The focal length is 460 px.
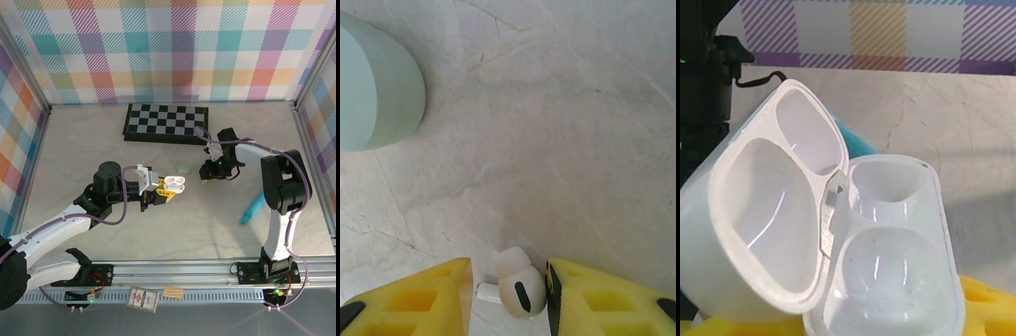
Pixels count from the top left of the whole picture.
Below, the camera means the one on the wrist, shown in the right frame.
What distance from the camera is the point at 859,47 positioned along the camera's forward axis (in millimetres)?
726

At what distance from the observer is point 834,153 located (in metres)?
0.095

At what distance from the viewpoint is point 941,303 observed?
0.205ft

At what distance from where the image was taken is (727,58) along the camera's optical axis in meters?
0.302

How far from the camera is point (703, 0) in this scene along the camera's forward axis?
0.816 feet

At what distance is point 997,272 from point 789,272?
0.348 m

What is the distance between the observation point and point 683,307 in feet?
0.995

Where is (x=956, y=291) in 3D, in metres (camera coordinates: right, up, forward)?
(0.015, -0.017, 0.064)

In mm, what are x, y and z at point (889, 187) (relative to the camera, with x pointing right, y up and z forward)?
(9, -4, 92)

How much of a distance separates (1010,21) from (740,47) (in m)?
0.486

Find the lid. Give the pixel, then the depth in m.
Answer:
(764, 225), 0.064 m

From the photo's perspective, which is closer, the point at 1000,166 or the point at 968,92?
the point at 1000,166

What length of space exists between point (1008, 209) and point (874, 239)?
38.7cm

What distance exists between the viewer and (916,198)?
0.285 ft

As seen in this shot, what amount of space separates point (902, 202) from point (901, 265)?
18mm

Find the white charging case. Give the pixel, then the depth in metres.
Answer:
(884, 300), 0.064 metres

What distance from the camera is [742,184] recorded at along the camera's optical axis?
6.4 cm

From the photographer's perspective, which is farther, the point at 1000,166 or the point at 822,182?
the point at 1000,166

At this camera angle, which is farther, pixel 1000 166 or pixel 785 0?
pixel 785 0
